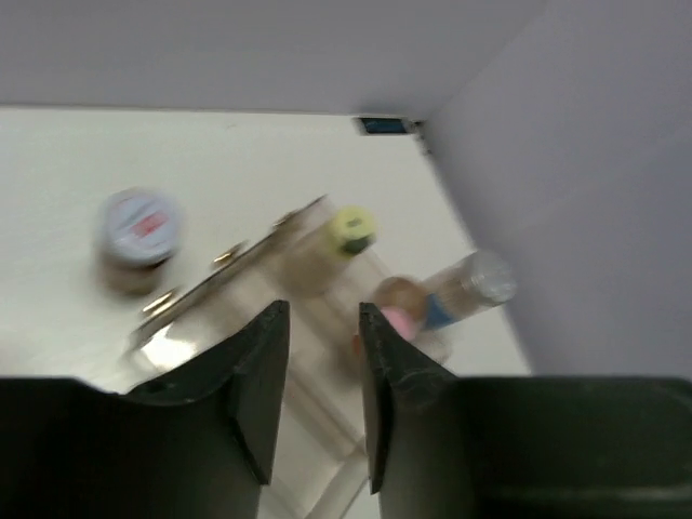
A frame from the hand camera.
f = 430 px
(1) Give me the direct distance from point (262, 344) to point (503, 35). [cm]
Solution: 66.5 cm
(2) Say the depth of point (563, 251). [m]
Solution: 0.606 m
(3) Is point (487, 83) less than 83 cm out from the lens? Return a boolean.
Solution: true
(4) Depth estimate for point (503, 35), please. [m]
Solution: 0.606 m
